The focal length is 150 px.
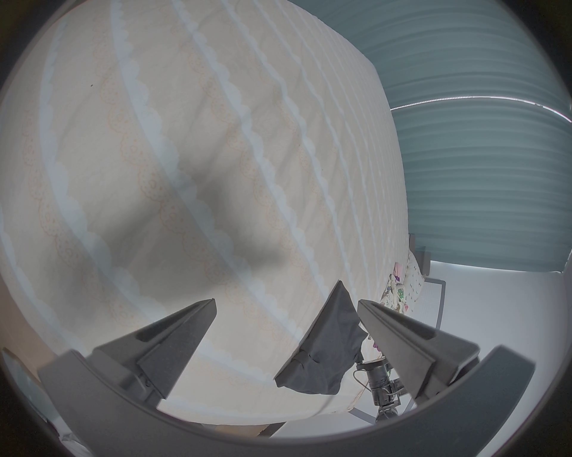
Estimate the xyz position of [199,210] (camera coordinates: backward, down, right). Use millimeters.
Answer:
(-108, -14, -65)

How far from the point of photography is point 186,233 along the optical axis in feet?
0.336

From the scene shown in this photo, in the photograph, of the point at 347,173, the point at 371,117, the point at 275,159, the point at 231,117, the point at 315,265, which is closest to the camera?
the point at 231,117

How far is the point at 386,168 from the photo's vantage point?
0.477 meters

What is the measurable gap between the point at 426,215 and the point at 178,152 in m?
1.937

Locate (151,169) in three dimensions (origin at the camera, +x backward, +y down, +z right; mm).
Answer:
(-81, -41, -91)

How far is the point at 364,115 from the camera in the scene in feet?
1.098

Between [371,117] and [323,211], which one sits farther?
[371,117]

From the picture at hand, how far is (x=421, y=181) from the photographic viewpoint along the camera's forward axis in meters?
1.121

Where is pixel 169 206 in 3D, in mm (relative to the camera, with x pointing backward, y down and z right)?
(-93, -16, -81)

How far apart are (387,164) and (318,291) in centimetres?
55.3

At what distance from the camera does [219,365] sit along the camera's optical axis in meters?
0.117

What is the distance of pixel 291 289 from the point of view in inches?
7.14

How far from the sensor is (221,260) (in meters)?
0.123

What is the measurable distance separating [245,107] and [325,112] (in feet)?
0.498

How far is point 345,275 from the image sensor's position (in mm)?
279

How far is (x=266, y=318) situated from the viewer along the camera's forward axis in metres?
0.158

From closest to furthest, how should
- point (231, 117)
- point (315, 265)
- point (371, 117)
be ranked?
1. point (231, 117)
2. point (315, 265)
3. point (371, 117)

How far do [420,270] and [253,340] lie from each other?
1.949 m

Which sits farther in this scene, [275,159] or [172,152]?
[275,159]

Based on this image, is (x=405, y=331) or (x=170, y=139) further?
(x=170, y=139)

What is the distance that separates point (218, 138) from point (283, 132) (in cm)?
7.6

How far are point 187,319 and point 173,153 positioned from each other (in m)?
0.108
